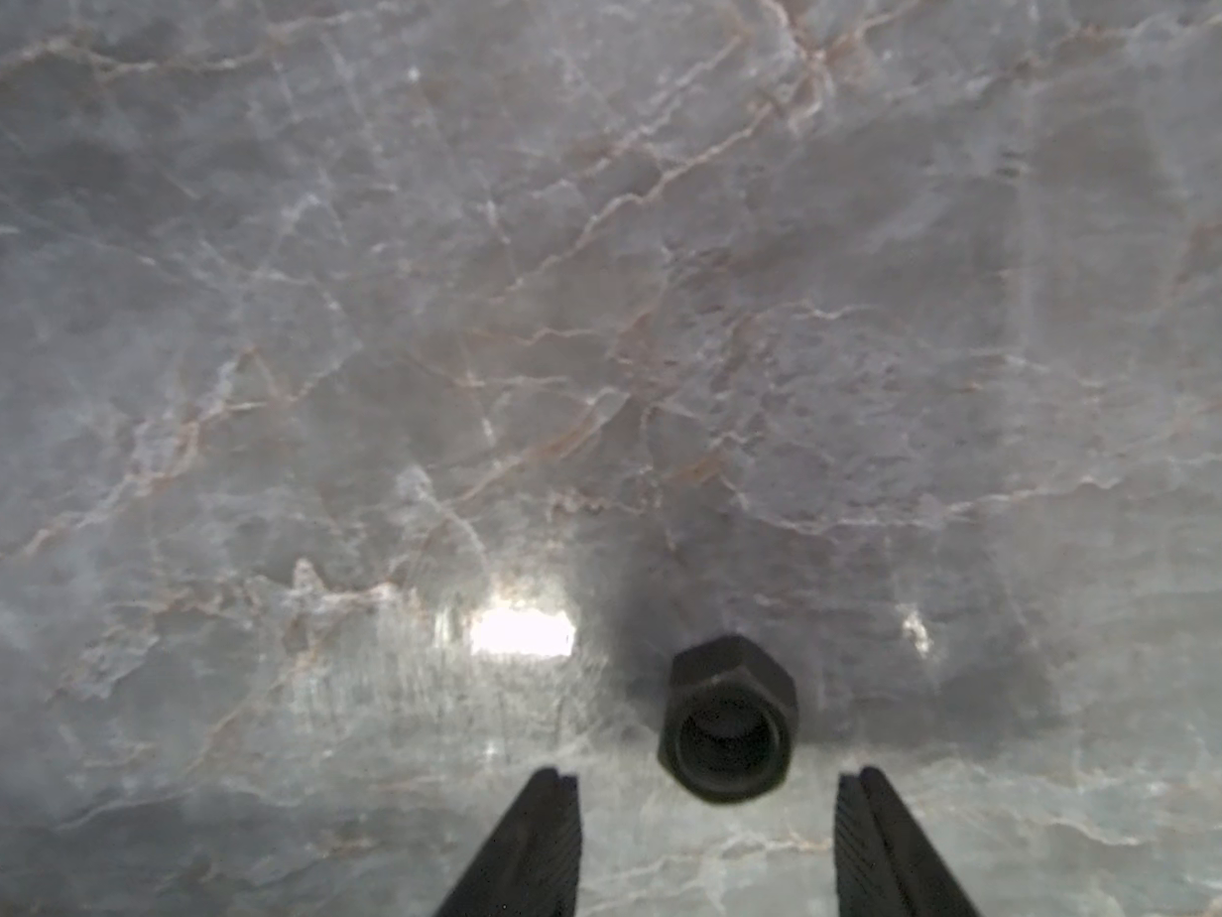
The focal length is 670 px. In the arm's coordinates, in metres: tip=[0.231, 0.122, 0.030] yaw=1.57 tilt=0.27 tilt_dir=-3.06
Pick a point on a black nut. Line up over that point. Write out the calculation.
Black nut: pixel (731, 723)
Spot straight below the gripper: (702, 778)
Offset right in the picture ≈ 0.004 m
Offset up in the picture ≈ 0.006 m
Picture right, in the arm's axes = (cos(yaw), sin(yaw)) = (cos(1.57), sin(1.57)) = (0.001, 1.000)
Picture up, in the arm's axes = (-sin(yaw), cos(yaw)) = (-1.000, 0.001)
Move = offset right × picture right + offset up × picture up = 0.004 × (0.001, 1.000) + 0.006 × (-1.000, 0.001) = (-0.006, 0.004) m
Goal = tip + move = (0.231, 0.122) + (-0.006, 0.004) = (0.225, 0.126) m
Length of the move = √((-0.006)² + 0.004²) = 0.007 m
Already lined up (within 0.02 m)? 0.007 < 0.02, so yes
